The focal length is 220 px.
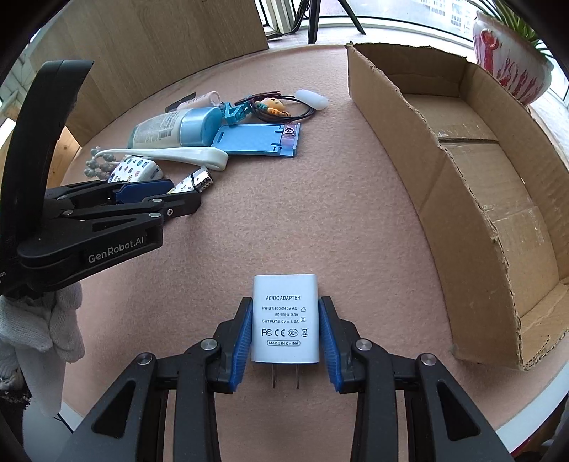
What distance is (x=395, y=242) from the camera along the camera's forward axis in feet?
0.426

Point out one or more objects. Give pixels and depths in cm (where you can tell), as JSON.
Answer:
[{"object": "pink worktop", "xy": [320, 213], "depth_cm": 14.7}, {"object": "cardboard box", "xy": [480, 199]}]

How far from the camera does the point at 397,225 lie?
133mm

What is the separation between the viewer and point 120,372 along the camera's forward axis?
0.133 meters

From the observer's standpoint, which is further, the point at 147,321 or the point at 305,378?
the point at 147,321

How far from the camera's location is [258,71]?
243mm

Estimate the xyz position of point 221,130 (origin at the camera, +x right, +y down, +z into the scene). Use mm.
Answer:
(-61, -109, 180)

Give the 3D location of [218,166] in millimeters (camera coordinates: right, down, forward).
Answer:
(-56, -67, 169)

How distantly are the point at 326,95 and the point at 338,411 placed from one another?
0.279 m

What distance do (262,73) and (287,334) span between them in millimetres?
320

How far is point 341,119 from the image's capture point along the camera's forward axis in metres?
0.176

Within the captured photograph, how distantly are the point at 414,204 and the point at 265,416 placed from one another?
171mm

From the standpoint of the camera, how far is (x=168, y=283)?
0.153 m

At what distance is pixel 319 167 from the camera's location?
160mm

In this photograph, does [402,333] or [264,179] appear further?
[264,179]

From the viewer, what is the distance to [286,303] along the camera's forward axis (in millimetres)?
108

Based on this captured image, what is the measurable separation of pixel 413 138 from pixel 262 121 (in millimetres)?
149

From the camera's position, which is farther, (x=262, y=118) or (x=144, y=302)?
(x=262, y=118)
